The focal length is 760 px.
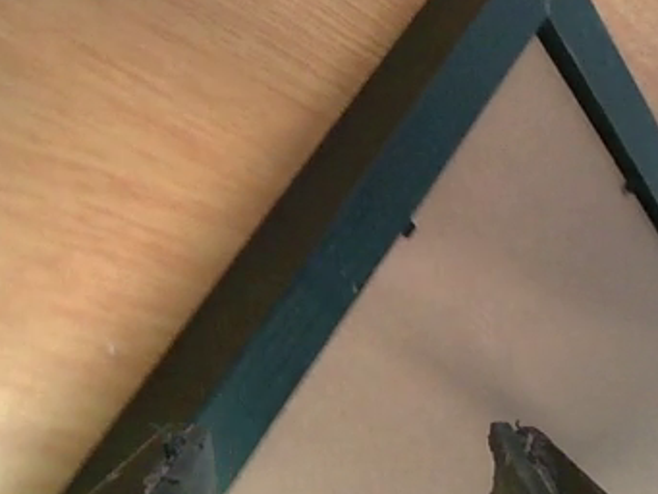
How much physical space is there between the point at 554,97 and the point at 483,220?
0.04m

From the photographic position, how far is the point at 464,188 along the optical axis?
19.4 cm

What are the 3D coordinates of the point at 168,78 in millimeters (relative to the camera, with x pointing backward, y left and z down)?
(-163, 35, -37)

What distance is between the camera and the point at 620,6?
0.25 meters

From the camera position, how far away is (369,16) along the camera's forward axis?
19.1 centimetres

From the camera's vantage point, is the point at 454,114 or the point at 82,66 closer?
the point at 82,66

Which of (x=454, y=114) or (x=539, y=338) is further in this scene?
(x=539, y=338)

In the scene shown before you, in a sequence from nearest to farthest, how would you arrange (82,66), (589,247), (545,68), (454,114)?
1. (82,66)
2. (454,114)
3. (545,68)
4. (589,247)

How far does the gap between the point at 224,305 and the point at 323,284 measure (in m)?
0.02

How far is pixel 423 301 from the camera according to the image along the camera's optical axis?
19.3cm

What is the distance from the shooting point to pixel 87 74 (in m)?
0.15

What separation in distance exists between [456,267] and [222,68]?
0.257 feet

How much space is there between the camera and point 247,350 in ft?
0.52

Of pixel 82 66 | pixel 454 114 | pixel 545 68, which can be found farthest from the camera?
pixel 545 68

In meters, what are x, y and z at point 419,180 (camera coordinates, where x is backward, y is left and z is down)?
(-0.177, -0.021, -0.016)

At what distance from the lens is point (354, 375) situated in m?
0.18

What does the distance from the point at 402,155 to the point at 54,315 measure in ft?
0.27

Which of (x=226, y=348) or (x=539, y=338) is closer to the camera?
(x=226, y=348)

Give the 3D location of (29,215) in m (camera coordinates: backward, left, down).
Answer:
(-0.151, 0.059, -0.006)

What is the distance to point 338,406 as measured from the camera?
18.4 centimetres

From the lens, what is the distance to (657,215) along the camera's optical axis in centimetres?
24.2

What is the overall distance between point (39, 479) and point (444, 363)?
10.1cm
